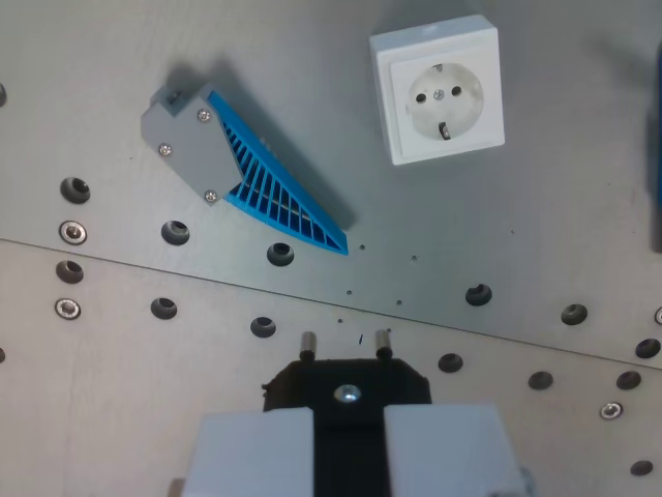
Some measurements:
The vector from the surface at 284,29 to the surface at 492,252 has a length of 19.6 centimetres.
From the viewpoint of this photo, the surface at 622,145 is 39.0 centimetres away.
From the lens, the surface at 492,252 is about 42.3 centimetres away.
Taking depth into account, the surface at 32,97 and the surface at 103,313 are 15.3 centimetres apart.
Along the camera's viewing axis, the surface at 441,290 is 43.6 centimetres out.
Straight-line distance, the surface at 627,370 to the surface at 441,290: 15.8 centimetres.
